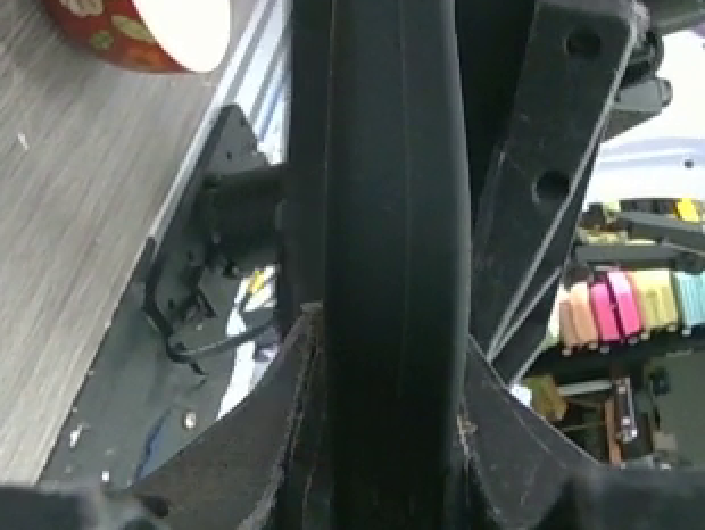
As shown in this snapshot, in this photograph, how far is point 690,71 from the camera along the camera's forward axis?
37.6cm

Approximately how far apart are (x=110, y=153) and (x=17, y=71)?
0.075m

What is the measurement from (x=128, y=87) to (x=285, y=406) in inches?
17.63

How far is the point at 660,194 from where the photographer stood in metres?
0.503

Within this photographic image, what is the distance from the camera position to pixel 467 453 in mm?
88

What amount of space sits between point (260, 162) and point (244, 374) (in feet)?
0.520

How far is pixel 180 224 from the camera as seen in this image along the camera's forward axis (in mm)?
532

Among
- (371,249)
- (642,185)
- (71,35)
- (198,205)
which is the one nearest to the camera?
(371,249)

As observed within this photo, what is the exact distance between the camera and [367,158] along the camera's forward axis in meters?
0.088

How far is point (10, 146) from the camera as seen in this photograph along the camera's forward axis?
41.2 centimetres

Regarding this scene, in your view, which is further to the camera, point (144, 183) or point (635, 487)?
point (144, 183)

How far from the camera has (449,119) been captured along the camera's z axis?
90 mm

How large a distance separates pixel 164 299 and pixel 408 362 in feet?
1.388

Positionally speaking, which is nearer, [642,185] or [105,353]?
[105,353]

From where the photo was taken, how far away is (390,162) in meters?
0.088

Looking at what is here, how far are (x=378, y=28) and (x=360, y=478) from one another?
49 millimetres

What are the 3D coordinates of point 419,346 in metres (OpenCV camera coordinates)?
(0.007, 0.008, 0.088)

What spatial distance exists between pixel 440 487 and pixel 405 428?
0.011 meters

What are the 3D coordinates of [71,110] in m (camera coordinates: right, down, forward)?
(-0.143, -0.079, 0.460)

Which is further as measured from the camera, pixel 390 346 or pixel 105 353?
pixel 105 353

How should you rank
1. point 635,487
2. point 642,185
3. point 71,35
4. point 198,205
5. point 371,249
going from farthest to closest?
point 198,205 > point 642,185 > point 71,35 > point 371,249 > point 635,487

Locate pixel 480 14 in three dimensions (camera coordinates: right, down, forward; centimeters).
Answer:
(2.9, -5.7, 19.9)

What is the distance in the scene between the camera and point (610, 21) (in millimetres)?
188
